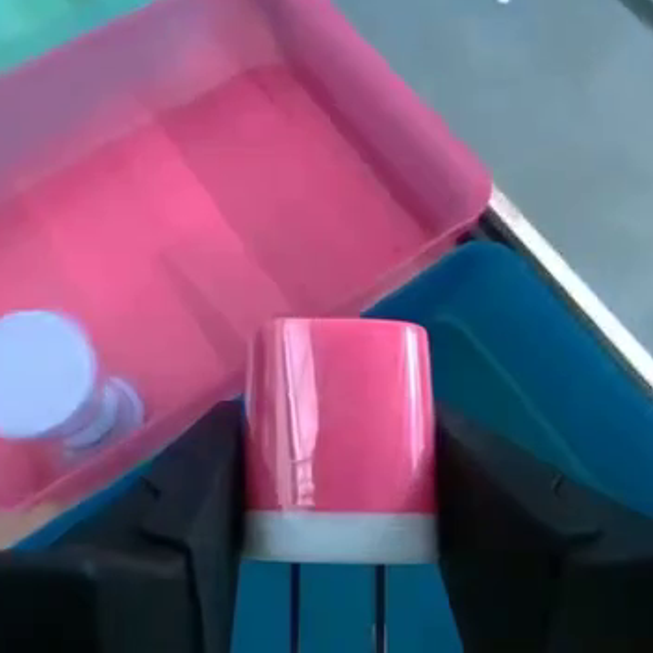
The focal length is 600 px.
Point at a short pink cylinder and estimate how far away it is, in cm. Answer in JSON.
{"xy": [338, 431], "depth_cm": 8.9}
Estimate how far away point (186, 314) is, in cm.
31.5
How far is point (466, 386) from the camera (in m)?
0.302
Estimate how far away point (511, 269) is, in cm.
26.2
